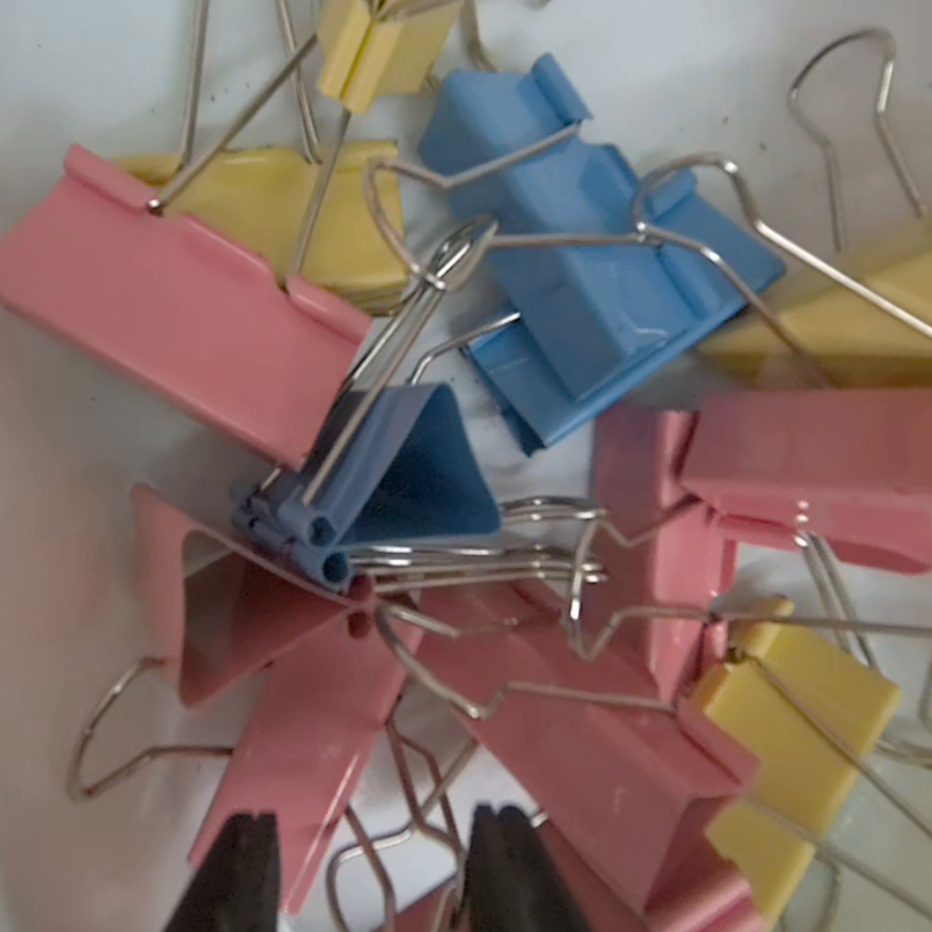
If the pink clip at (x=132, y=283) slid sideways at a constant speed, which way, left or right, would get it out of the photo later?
Right.
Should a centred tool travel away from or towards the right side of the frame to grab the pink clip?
Away from.
